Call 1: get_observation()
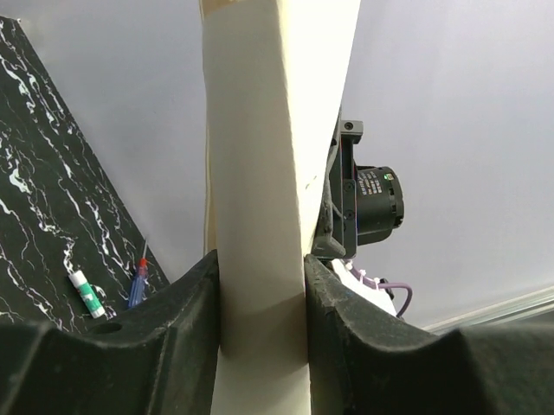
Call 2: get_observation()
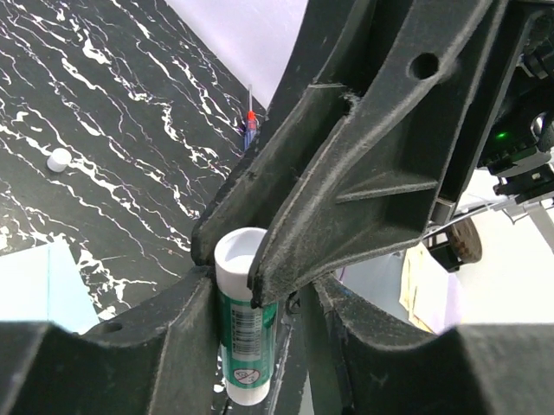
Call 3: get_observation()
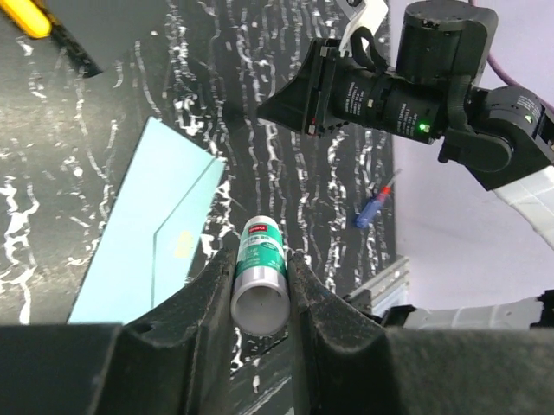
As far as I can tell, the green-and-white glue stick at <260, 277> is 12 centimetres from the camera.
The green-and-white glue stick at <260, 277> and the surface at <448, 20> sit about 28 centimetres from each other.
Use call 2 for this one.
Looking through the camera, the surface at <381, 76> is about 11 centimetres away.
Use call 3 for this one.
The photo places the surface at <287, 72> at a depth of 54 centimetres.
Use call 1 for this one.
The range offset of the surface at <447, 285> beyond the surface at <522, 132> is 13 centimetres.
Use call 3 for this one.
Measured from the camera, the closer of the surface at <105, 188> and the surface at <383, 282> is the surface at <105, 188>.
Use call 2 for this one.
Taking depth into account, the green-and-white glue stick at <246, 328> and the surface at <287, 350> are 49 centimetres apart.
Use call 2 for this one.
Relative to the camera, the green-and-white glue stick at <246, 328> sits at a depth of 12 centimetres.
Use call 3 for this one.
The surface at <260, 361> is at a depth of 53 centimetres.
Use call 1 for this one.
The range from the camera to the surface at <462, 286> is 88 centimetres.
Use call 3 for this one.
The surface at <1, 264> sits 29 centimetres from the camera.
